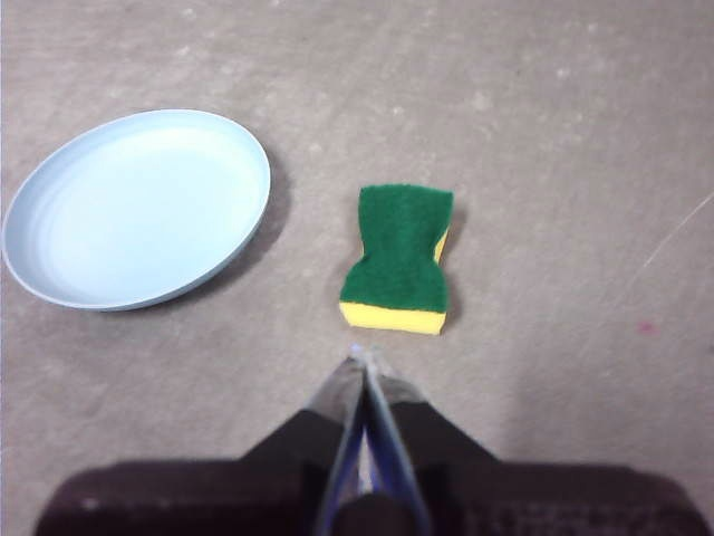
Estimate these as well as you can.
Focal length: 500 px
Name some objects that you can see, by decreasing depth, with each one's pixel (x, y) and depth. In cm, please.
- light blue plate: [143, 209]; 40.1 cm
- green and yellow sponge: [398, 281]; 31.6 cm

